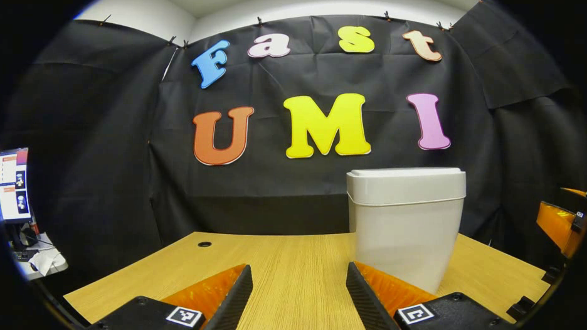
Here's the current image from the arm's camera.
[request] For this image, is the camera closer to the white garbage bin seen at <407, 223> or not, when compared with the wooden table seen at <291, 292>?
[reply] Yep
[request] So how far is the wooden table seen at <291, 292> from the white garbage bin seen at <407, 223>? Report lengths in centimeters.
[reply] 29.1
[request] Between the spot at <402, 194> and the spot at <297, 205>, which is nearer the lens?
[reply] spot at <402, 194>
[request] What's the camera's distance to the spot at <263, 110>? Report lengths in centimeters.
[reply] 82.2
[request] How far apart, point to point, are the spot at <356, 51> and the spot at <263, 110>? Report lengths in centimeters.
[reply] 58.1
